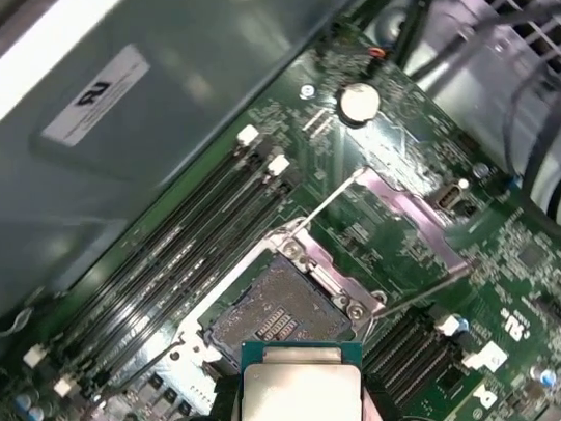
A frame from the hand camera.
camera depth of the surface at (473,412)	21.4 cm
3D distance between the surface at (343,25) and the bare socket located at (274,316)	15.4 cm
